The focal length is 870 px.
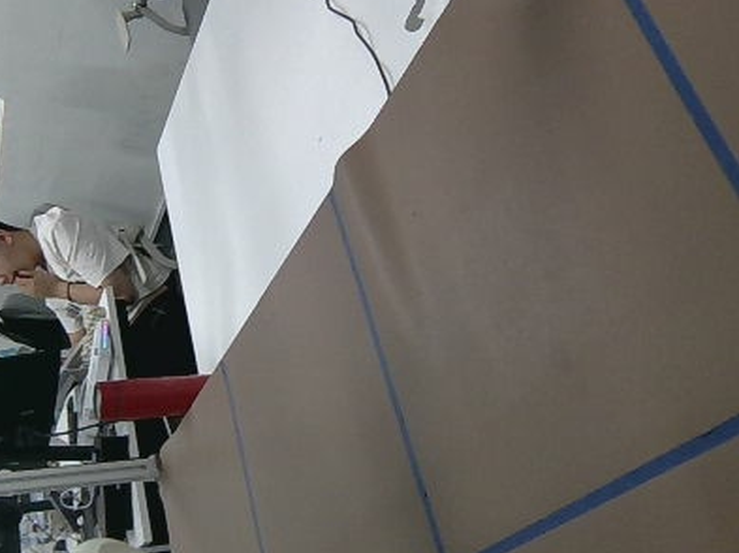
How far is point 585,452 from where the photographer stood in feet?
1.921

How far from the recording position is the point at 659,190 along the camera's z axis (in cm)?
53.1

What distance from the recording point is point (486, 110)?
2.219ft

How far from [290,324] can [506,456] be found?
402mm

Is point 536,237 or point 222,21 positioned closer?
point 536,237

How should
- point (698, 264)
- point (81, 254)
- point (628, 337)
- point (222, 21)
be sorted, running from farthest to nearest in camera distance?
point (81, 254) > point (222, 21) > point (628, 337) > point (698, 264)

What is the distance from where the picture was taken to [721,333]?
1.620ft

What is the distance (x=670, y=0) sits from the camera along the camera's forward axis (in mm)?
521

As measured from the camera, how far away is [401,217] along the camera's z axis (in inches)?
30.93

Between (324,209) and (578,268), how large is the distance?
0.384m

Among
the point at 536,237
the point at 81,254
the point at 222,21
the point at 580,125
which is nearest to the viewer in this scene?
the point at 580,125

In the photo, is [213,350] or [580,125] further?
[213,350]

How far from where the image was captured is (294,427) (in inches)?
39.20

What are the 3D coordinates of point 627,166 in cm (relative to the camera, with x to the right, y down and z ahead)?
(16.0, -6.8, 55.1)

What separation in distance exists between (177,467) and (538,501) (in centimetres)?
89.5

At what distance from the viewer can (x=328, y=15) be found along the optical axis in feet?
3.738

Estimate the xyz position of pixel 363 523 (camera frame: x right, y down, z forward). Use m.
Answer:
(-0.006, 0.244, 0.855)

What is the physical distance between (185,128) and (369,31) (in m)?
0.724

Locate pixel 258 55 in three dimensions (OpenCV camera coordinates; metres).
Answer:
(-0.173, -0.343, 1.346)

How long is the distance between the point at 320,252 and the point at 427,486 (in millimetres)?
289

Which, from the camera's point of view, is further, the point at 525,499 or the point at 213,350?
the point at 213,350

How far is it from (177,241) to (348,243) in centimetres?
92.2

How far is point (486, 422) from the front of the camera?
2.237 ft
